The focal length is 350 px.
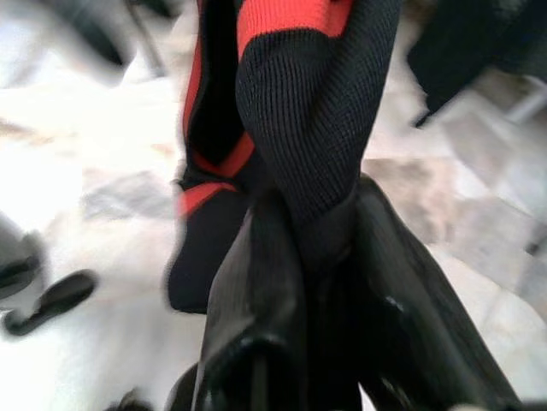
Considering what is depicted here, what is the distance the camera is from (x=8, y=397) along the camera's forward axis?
69.4 centimetres

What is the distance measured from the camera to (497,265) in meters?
1.032

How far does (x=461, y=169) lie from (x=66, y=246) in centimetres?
120.0

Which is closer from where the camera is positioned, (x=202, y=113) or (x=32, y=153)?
(x=202, y=113)

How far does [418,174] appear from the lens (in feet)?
3.641

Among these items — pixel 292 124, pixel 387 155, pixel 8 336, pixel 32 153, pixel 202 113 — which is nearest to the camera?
pixel 292 124

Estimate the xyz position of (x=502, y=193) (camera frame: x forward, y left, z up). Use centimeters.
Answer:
(115.4, -77.2, 2.4)

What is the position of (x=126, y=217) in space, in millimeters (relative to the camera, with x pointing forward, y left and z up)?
(887, 378, -46)

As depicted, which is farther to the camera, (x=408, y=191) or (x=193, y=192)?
(x=408, y=191)

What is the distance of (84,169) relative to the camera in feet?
2.999

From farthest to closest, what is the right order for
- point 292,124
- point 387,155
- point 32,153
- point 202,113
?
point 387,155
point 32,153
point 202,113
point 292,124

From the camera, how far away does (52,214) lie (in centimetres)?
84.9

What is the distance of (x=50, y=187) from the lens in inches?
34.55

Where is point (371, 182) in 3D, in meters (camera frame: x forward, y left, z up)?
(0.071, -0.020, 0.004)

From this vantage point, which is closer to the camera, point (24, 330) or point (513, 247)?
point (24, 330)

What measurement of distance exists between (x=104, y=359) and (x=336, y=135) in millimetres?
851

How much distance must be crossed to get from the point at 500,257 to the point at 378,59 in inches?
47.47

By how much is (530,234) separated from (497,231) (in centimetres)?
12.5

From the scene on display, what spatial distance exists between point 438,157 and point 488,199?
0.683ft

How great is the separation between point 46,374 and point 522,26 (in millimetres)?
1310

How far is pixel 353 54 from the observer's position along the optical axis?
0.209 ft

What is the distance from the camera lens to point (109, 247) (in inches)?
33.28

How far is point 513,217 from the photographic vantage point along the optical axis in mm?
1118
